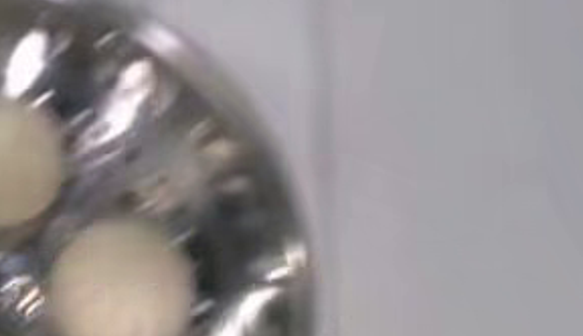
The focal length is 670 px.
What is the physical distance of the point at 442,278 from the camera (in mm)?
540

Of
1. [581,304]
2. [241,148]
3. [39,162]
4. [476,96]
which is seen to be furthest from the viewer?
[476,96]

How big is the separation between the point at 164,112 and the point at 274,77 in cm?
29.4

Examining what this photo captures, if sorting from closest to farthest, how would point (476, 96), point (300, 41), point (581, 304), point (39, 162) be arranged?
point (39, 162) < point (581, 304) < point (476, 96) < point (300, 41)

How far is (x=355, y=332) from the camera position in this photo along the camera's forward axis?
1.917 ft

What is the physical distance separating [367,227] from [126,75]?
12.87 inches

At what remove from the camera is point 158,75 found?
0.389 m

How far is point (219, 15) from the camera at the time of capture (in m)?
0.675

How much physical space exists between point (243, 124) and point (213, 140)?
0.020m

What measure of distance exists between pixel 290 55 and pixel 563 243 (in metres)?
0.339

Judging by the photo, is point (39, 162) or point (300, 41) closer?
point (39, 162)

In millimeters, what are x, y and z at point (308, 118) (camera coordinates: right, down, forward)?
(14, -48, 672)

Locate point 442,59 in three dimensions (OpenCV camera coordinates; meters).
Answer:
(0.129, -0.095, 0.637)

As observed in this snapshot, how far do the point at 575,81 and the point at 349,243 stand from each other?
228mm

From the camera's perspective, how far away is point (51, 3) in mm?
360

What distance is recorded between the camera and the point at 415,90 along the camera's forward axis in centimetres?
66.1

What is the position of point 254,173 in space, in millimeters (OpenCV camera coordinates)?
(-22, 3, 380)

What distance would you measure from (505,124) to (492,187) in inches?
1.91

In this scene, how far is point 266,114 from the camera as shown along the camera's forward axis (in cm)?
64.6

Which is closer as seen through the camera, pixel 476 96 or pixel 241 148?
pixel 241 148

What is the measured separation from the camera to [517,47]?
1.823 ft

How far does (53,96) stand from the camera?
0.371 m
